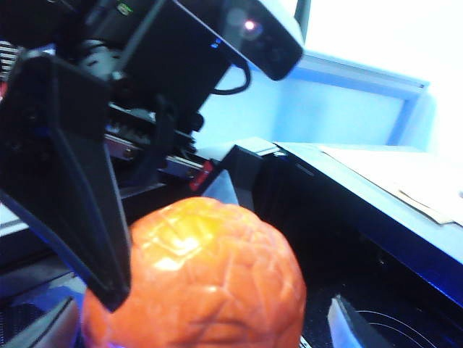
Up or down relative to the camera picture to get the arm pointing at the orange near column 195, row 275? Tell me briefly.

Shift up.

lateral delta fingertips to the orange near column 195, row 275
Tell me briefly.

From here, 0.2 cm left.

please estimate depth for the orange near column 195, row 275
Tell me briefly.

About 9.0 cm.

